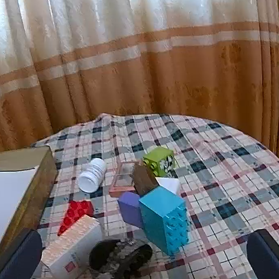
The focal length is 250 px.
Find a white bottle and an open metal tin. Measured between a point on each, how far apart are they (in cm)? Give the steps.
White bottle: pixel (92, 176), depth ≈ 36.4 cm
Open metal tin: pixel (43, 179), depth ≈ 37.5 cm
Difference across the image ≈ 8.4 cm
Depth difference = 37.5 − 36.4 = 1.1 cm
Straight-line distance = √(difference across the image² + depth difference²) = √(8.4² + 1.1²) = 8.5 cm
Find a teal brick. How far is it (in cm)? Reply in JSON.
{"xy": [165, 217], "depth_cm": 23.0}
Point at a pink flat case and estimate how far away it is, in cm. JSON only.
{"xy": [125, 176], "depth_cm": 37.5}
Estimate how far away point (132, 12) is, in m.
0.60
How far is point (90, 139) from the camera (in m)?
0.53
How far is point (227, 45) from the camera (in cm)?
78.3
